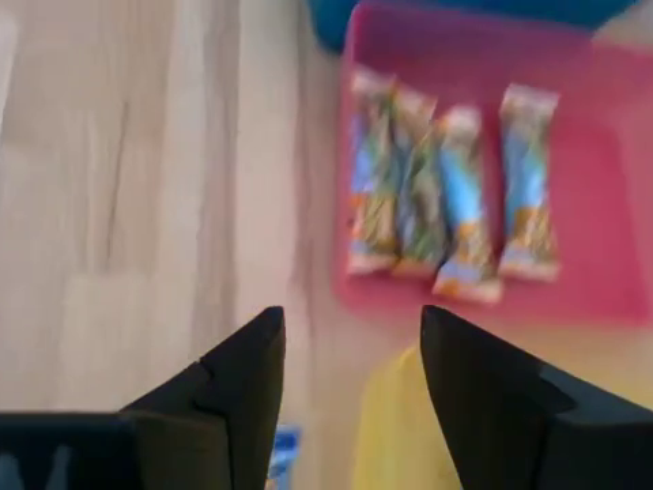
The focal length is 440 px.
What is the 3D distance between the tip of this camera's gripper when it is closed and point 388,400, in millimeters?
171

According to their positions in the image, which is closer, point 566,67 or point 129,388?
point 129,388

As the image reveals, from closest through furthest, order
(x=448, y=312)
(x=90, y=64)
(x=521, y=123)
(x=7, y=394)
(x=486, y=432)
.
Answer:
(x=486, y=432), (x=448, y=312), (x=7, y=394), (x=90, y=64), (x=521, y=123)

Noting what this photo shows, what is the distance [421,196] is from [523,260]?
0.264 ft

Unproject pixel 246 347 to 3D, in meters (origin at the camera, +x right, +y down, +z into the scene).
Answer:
(-0.015, 0.019, 0.079)

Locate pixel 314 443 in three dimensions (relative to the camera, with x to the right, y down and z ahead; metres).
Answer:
(-0.007, 0.111, 0.245)

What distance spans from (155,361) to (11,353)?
0.242 feet

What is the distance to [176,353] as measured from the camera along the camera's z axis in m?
0.24

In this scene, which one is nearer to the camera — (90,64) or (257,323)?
(257,323)

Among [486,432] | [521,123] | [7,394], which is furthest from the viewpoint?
[521,123]

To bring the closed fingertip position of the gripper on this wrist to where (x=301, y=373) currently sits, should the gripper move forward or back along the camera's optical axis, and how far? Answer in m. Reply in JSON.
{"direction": "forward", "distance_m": 0.146}

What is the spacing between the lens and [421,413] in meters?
0.26

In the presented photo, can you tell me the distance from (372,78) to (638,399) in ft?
0.92

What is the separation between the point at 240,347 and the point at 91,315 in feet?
0.64

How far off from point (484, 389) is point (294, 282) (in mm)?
202

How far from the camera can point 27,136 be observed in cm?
25.9

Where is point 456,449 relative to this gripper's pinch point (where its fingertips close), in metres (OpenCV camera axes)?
(0.019, 0.021, -0.023)

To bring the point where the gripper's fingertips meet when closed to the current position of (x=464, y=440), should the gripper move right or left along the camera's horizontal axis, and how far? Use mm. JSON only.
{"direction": "right", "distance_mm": 20}

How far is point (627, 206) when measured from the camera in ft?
1.08

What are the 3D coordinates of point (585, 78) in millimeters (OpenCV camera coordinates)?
(188, -121, 323)

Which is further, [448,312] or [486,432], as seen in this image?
[448,312]

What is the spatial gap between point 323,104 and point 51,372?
240mm

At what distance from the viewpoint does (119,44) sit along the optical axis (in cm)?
29.2

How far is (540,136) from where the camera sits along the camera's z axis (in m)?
0.32

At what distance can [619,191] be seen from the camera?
1.141 ft

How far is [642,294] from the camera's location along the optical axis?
1.025 ft

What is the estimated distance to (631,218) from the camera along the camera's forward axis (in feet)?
1.06
